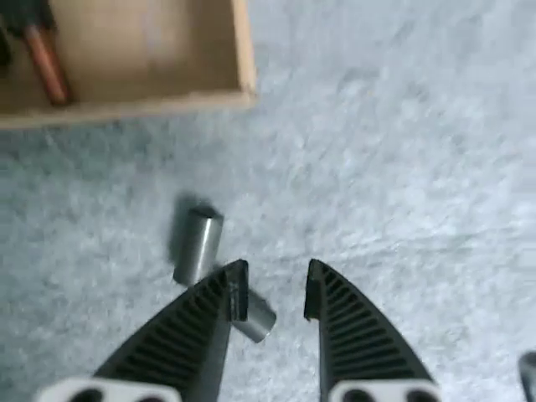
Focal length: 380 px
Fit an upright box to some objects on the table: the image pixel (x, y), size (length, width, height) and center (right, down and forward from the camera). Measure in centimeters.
- metal cylinder: [39, 43]; [3.1, 0.9, 1.5]; [-8.9, -5.5, 16.0] cm

